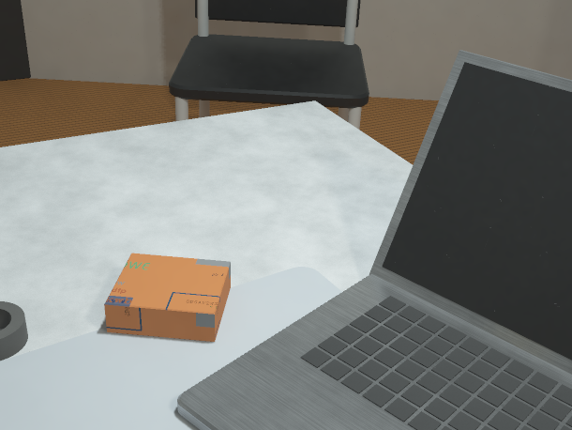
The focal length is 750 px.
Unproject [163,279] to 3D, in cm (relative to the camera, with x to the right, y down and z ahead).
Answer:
(-9.7, 5.1, 59.7)

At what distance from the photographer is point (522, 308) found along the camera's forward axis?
56.3 cm

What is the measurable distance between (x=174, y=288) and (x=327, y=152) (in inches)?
14.43

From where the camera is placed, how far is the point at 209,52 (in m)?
1.835

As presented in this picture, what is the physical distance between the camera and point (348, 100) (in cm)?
161.2

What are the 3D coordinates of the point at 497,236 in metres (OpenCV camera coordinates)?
(0.166, 0.017, 0.582)

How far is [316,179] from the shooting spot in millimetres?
833

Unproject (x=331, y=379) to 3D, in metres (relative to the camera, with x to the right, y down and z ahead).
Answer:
(0.032, 0.116, 0.523)

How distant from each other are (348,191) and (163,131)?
0.262m

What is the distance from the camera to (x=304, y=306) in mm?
619

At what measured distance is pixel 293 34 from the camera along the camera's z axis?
2851 mm

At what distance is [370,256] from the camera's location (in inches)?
27.37

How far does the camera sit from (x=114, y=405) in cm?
51.0

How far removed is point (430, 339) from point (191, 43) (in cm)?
146.4

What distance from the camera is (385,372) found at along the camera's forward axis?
0.531 m
